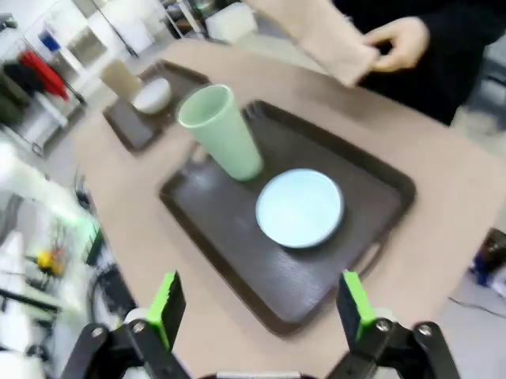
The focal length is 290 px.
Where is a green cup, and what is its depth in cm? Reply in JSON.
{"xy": [209, 126], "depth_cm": 37.6}
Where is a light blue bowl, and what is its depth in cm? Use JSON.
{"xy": [301, 203], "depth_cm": 38.8}
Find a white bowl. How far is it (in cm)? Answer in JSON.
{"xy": [153, 98], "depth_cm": 70.1}
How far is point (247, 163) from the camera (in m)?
0.471
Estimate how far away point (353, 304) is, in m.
0.110
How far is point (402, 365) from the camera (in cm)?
8.6
